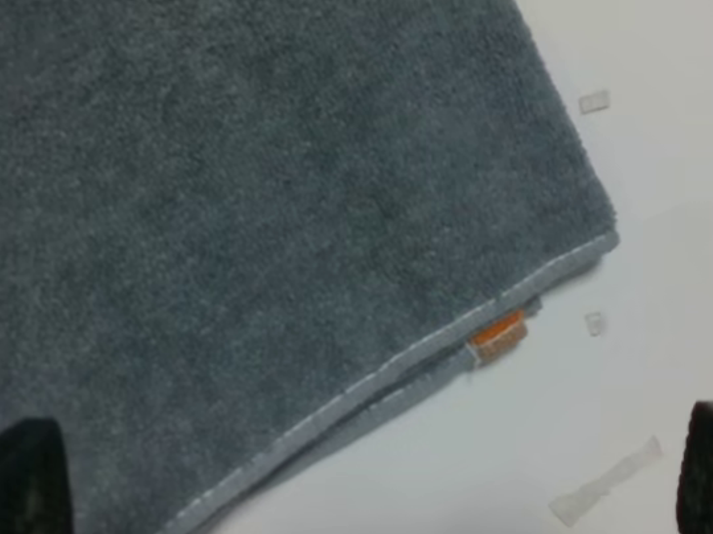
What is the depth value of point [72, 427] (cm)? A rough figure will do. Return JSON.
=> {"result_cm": 22}
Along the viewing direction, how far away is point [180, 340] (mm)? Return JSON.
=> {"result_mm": 218}
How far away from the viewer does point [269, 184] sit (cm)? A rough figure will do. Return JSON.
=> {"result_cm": 21}
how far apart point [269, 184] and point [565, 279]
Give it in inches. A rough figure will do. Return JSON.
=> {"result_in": 4}
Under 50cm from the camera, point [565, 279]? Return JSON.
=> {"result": true}
